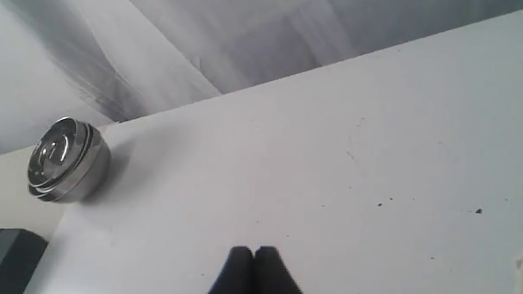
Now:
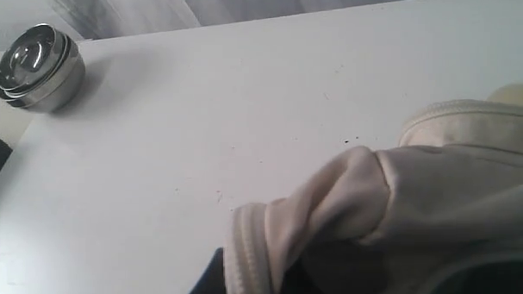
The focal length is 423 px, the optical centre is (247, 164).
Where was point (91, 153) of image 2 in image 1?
[119, 240]
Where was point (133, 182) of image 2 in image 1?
[160, 268]
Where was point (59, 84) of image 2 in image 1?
[85, 173]
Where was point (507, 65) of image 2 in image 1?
out of view
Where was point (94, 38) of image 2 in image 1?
[121, 120]
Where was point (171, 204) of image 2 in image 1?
[197, 292]
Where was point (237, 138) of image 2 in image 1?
[261, 209]
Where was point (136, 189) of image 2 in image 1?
[162, 276]
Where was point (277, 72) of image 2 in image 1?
[296, 133]
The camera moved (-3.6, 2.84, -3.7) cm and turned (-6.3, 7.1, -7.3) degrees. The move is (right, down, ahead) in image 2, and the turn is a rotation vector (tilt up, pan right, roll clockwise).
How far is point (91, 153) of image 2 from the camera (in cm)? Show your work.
In image 1: (119, 240)
Lens distortion: small
Without the rotation = (119, 240) rotated by (6.3, -7.1, 7.3) degrees = (55, 174)
Shift in x = 55 - 91 = -36 px
Pixels from centre = 55 - 247 = -192 px
Depth = (focal length * move right - pixels from centre * move ahead) / shift = (423 * (-3.6) - (-192) * (-3.7)) / (-36) = (-1522.8 - 710.4) / (-36) = -2233.2 / (-36) = 62.0 cm
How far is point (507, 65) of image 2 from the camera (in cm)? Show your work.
In image 1: out of view, so can't triangulate
Depth: about 44.3 cm
